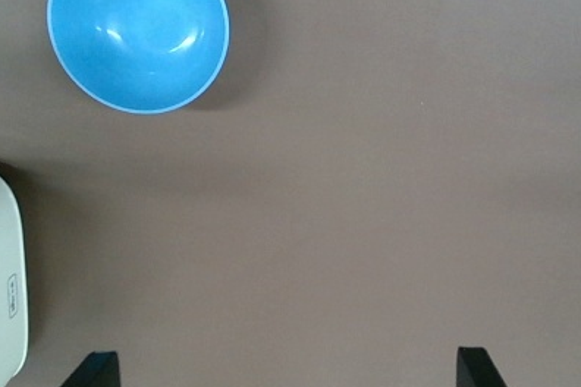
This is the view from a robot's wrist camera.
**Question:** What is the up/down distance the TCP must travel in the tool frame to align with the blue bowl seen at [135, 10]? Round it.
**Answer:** Up 15 cm

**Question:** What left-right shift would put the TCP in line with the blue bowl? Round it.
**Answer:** Left 15 cm

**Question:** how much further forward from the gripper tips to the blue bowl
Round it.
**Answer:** About 32 cm

